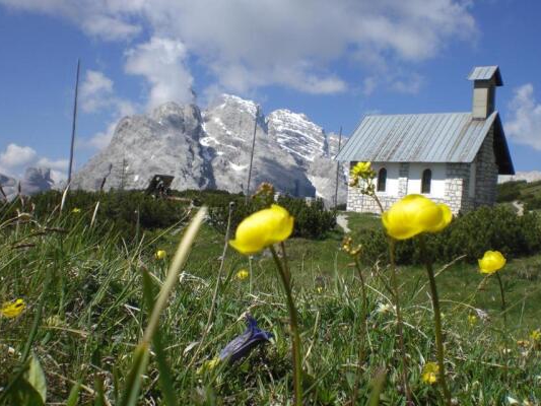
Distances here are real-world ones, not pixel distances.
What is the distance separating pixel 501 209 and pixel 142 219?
10.9 m

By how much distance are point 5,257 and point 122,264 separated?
1.89ft

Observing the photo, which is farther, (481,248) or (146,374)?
(481,248)

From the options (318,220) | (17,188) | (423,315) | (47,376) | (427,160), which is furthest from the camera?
(427,160)

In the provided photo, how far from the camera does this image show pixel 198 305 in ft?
8.50

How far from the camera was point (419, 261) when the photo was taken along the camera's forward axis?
44.1 ft

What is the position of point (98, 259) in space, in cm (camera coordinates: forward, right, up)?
(332, -100, -33)

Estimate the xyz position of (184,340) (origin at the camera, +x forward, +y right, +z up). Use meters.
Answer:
(2.23, -0.34, -0.54)

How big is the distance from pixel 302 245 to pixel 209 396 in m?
14.8

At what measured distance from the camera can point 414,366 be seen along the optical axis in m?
2.25

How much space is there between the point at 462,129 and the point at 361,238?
14835mm

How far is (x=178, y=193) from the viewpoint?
29475 mm

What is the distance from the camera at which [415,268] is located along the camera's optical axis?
13.1 m

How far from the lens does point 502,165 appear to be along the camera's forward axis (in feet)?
104

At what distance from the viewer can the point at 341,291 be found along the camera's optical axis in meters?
3.16

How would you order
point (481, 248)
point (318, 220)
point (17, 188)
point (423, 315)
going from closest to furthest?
1. point (423, 315)
2. point (17, 188)
3. point (481, 248)
4. point (318, 220)

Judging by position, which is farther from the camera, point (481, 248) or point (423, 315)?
point (481, 248)

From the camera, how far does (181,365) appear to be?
6.35 feet

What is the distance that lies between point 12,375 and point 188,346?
638mm

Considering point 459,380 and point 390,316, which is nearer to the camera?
point 459,380

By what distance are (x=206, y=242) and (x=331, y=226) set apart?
4991mm

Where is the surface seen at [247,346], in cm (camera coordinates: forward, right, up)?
(188, -8, -48)

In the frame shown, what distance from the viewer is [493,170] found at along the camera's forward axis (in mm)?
29760
